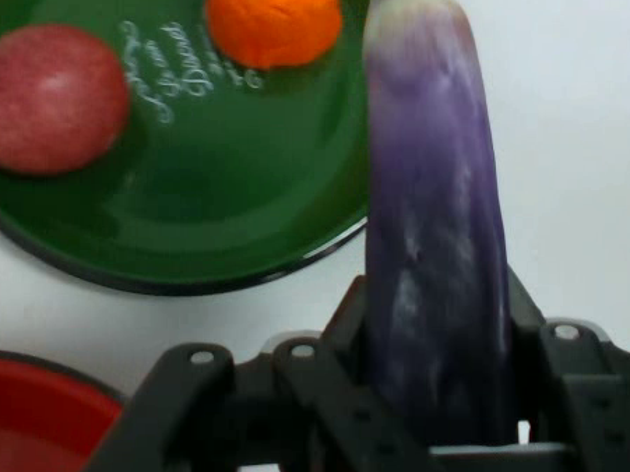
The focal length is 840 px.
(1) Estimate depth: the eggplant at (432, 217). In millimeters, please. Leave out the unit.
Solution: 159
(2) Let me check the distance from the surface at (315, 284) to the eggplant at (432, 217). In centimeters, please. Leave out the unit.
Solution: 19.1
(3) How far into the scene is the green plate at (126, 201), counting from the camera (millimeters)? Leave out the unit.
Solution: 346
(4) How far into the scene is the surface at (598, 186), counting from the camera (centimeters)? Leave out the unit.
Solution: 36.6
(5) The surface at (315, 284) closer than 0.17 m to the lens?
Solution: No
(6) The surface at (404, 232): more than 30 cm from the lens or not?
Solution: No
